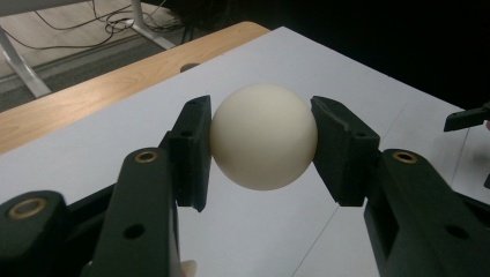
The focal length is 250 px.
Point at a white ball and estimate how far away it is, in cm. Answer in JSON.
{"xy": [262, 136], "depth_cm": 9.6}
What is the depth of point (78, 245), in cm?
6.4
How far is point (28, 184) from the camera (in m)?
0.248
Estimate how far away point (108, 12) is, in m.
2.025
